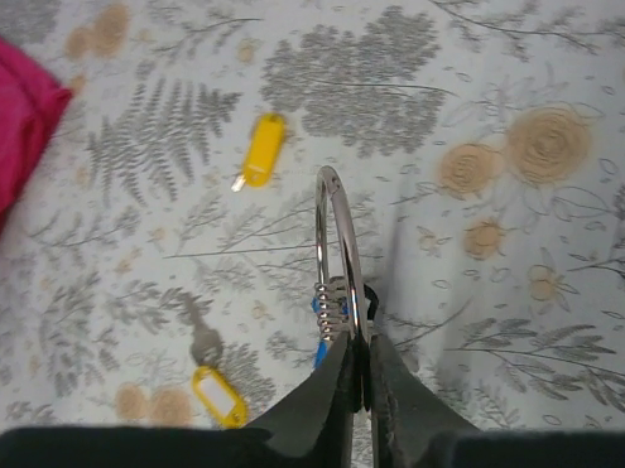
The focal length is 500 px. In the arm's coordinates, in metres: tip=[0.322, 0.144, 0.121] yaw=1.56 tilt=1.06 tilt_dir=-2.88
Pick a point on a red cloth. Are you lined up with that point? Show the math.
Red cloth: at (13, 104)
Where the gripper would land if lowered vertically: (466, 344)
Offset right in the picture ≈ -0.376 m
Offset up in the picture ≈ 0.204 m
Picture right, in the arm's axes = (cos(yaw), sin(yaw)) = (cos(1.56), sin(1.56)) = (0.011, 1.000)
Picture up, in the arm's axes = (-sin(yaw), cos(yaw)) = (-1.000, 0.011)
Move = offset right × picture right + offset up × picture up = -0.376 × (0.011, 1.000) + 0.204 × (-1.000, 0.011) = (-0.208, -0.374) m
New position = tip + move = (0.322, 0.144) + (-0.208, -0.374) = (0.114, -0.230) m
Distance to move = √((-0.208)² + (-0.374)²) = 0.428 m
Lined up (within 0.02 m)? 0.428 ≥ 0.02, so no
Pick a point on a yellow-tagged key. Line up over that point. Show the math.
Yellow-tagged key: at (220, 397)
Where the gripper would land if lowered vertically: (466, 344)
Offset right in the picture ≈ -0.158 m
Offset up in the picture ≈ -0.033 m
Picture right, in the arm's axes = (cos(yaw), sin(yaw)) = (cos(1.56), sin(1.56)) = (0.011, 1.000)
Picture up, in the arm's axes = (-sin(yaw), cos(yaw)) = (-1.000, 0.011)
Move = offset right × picture right + offset up × picture up = -0.158 × (0.011, 1.000) + (-0.033) × (-1.000, 0.011) = (0.031, -0.158) m
New position = tip + move = (0.322, 0.144) + (0.031, -0.158) = (0.353, -0.014) m
Distance to move = √(0.031² + (-0.158)²) = 0.161 m
Lined up already (within 0.02 m)? 0.161 ≥ 0.02, so no
